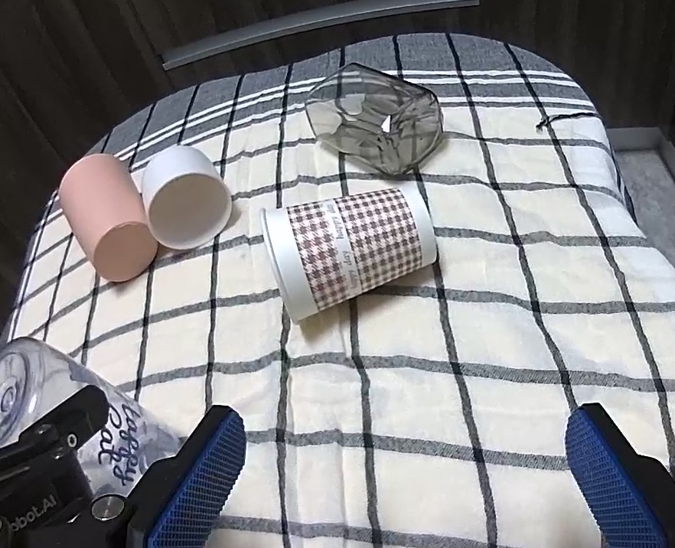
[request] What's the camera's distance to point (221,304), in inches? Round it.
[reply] It's about 13 in away.
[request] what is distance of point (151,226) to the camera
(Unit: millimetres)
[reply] It's roughly 339 mm from the lens.
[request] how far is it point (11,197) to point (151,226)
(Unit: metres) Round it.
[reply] approx 0.77 m
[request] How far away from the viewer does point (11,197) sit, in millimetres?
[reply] About 835 mm from the camera.
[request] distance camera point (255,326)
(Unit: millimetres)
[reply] Estimated at 310 mm.
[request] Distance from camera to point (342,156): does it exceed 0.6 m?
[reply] nope
